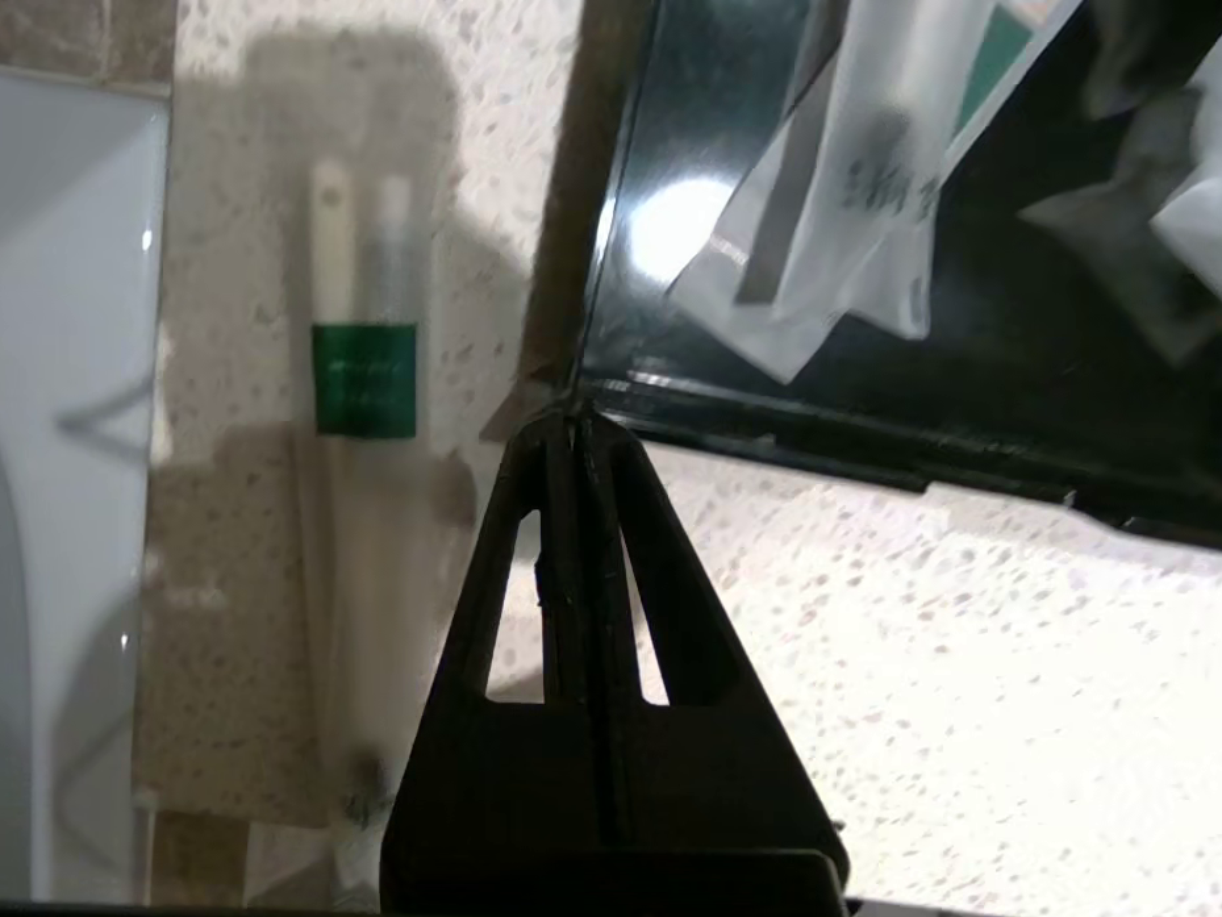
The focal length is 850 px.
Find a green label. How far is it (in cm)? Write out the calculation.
Location: (362, 353)
Edge pixels: (364, 324), (364, 437)
Span in the image = 437 − 324 = 113 px
True span ≈ 2.8 cm
Distance from the camera = focal length × true span ÷ span in the image = 850 × 2.8 ÷ 113 = 21.1 cm
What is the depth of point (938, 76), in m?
0.192
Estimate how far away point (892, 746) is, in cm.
25.3
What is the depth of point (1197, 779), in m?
0.255
